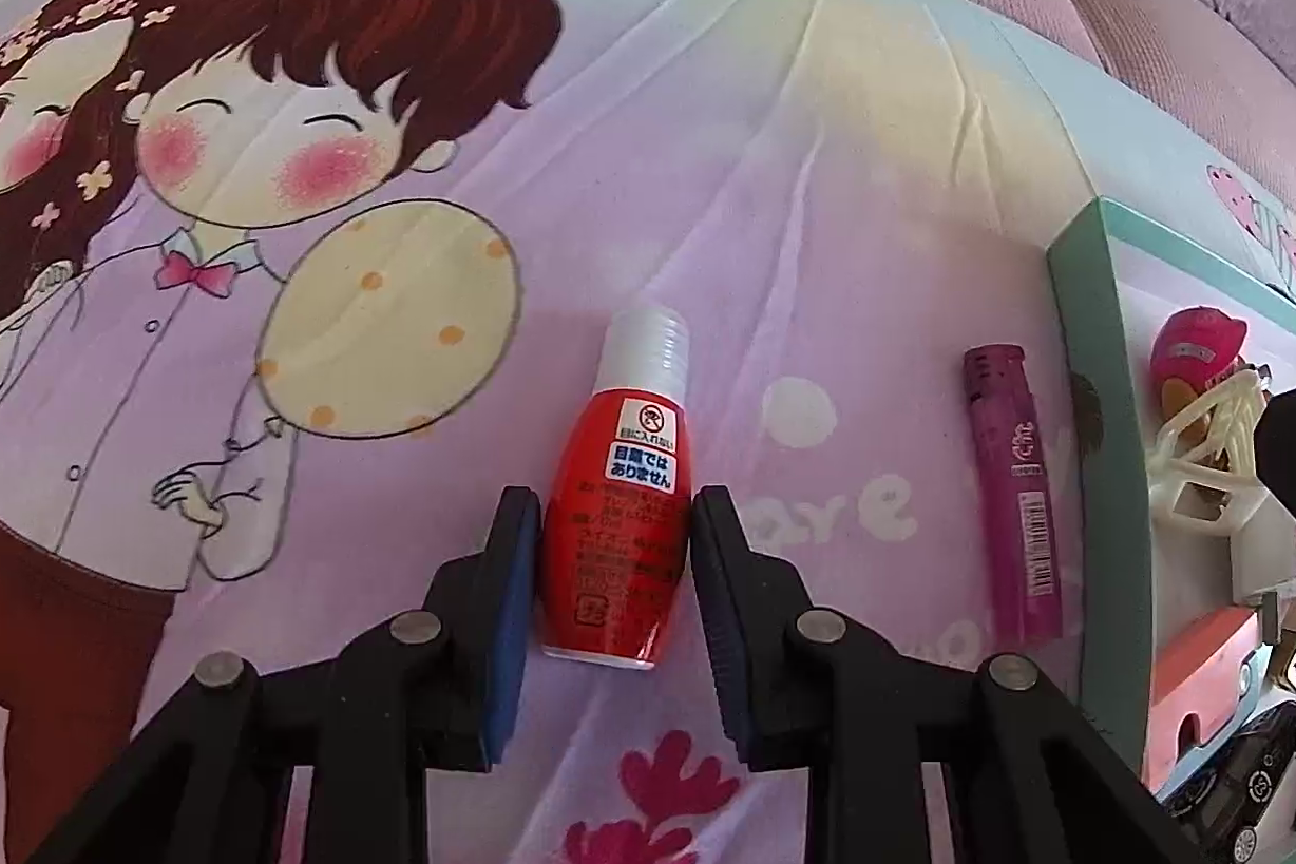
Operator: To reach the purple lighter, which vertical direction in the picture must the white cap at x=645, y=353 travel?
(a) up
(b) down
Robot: b
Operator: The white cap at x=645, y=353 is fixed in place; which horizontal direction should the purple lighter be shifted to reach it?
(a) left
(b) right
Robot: a
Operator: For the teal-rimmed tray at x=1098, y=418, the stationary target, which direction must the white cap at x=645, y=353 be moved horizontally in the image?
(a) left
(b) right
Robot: b
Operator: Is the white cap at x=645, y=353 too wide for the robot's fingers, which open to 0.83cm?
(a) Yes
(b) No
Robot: a
